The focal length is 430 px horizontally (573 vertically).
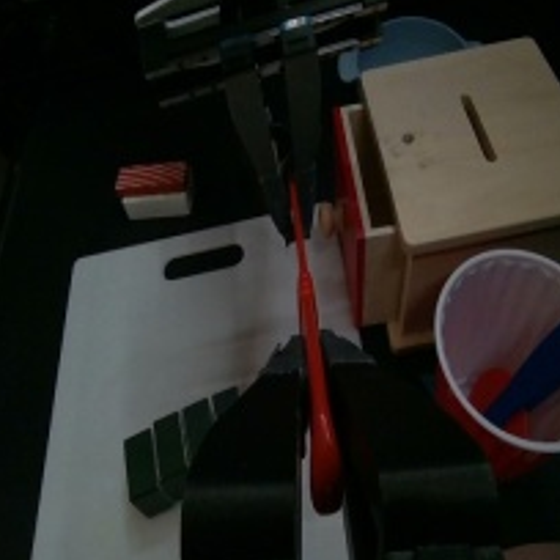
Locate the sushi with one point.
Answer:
(193, 446)

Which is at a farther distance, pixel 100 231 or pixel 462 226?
pixel 100 231

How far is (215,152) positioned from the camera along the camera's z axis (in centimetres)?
49.5

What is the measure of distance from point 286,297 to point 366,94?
0.486 feet

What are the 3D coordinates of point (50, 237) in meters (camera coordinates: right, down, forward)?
(-0.246, -0.034, 0.467)

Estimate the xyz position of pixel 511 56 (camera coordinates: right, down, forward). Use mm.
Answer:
(195, -141, 357)

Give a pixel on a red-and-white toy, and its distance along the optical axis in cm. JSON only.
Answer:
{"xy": [155, 190], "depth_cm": 44.0}

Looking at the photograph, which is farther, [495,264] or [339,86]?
[339,86]

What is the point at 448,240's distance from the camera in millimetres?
281

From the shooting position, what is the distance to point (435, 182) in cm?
30.3

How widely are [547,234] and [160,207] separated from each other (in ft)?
1.143

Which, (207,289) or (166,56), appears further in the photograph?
(207,289)

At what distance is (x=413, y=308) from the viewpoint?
0.327m

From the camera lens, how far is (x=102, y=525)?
326 mm

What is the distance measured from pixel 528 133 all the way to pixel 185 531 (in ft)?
1.112

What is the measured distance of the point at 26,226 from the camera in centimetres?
47.9

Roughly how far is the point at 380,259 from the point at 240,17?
6.03 inches

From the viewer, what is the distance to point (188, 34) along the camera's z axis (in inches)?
9.48

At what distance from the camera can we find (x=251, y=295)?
404 mm
